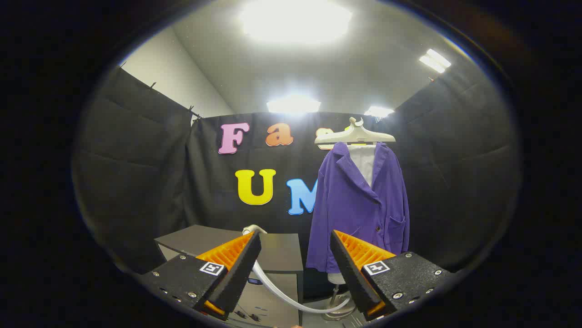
Which of point (270, 139) or the grey cabinet at pixel (277, 253) is the shorter distance from the camera?

That would be the grey cabinet at pixel (277, 253).

Which of point (336, 71) or the purple jacket at pixel (359, 205) is the shorter distance from the camera?

That would be the purple jacket at pixel (359, 205).

Which of point (179, 231) or point (230, 198) is the shorter distance from the camera?

That would be point (179, 231).

Which of point (363, 160) or point (227, 91) is the shorter distance from the camera?

That would be point (363, 160).

